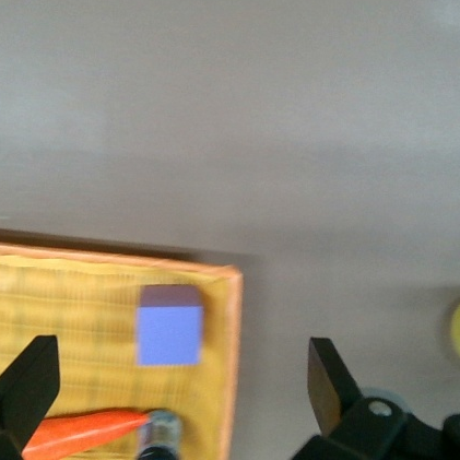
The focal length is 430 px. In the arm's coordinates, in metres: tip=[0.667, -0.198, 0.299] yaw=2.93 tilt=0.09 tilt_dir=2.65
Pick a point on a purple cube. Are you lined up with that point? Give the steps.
Purple cube: pixel (168, 323)
Where the gripper would land: (177, 229)
Error right in the picture ≈ -0.011 m
Error up in the picture ≈ -0.078 m
Picture right, in the arm's axes = (cos(yaw), sin(yaw)) = (cos(2.93), sin(2.93)) = (-0.978, 0.210)
Picture up, in the arm's axes = (-sin(yaw), cos(yaw)) = (-0.210, -0.978)
Move = error right * picture right + error up * picture up = -0.011 * (-0.978, 0.210) + (-0.078) * (-0.210, -0.978) = (0.027, 0.074) m
Target = tip + move = (0.667, -0.198) + (0.027, 0.074) = (0.694, -0.124) m
Distance to move = sqrt(0.027^2 + 0.074^2) = 0.079 m
Lined up (within 0.02 m)? 0.079 >= 0.02, so no
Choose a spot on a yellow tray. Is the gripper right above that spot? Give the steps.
Yellow tray: pixel (25, 291)
Where the gripper would land: (177, 229)
Error right in the picture ≈ -0.164 m
Error up in the picture ≈ -0.060 m
Picture right, in the arm's axes = (cos(yaw), sin(yaw)) = (cos(2.93), sin(2.93)) = (-0.978, 0.210)
Picture up, in the arm's axes = (-sin(yaw), cos(yaw)) = (-0.210, -0.978)
Move = error right * picture right + error up * picture up = -0.164 * (-0.978, 0.210) + (-0.060) * (-0.210, -0.978) = (0.173, 0.024) m
Target = tip + move = (0.667, -0.198) + (0.173, 0.024) = (0.840, -0.174) m
Distance to move = sqrt(0.173^2 + 0.024^2) = 0.175 m
Lined up (within 0.02 m)? 0.175 >= 0.02, so no
